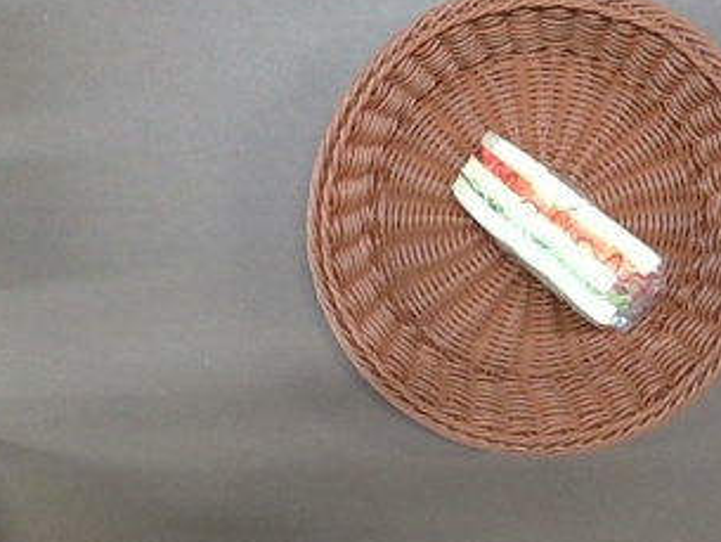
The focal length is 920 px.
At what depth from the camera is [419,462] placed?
64.1cm

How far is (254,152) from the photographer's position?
62.2 centimetres

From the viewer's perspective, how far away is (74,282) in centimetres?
64.2

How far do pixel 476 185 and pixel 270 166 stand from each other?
0.14 metres

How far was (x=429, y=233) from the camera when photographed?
24.17 inches

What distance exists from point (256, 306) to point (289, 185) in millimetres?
86

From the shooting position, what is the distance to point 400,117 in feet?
1.97

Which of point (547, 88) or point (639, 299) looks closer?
point (639, 299)

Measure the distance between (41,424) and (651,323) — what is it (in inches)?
16.88

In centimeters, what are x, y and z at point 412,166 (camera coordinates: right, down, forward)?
(3.5, -6.9, 60.9)

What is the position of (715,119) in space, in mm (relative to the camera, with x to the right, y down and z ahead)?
(222, -95, 562)

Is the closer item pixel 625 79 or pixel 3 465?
pixel 625 79

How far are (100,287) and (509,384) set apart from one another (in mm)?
287

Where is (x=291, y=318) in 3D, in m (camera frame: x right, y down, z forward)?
(-0.046, 0.033, 0.634)

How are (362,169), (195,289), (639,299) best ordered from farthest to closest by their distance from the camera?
(195,289)
(362,169)
(639,299)

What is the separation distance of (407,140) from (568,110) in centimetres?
10.7

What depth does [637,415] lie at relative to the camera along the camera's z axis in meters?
0.58

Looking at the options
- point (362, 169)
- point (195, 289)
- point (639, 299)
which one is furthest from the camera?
point (195, 289)

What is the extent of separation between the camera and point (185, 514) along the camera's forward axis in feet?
2.16

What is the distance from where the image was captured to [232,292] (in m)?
0.64

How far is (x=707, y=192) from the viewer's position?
588mm

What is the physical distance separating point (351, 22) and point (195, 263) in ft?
0.63

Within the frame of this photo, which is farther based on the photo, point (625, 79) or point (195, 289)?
point (195, 289)
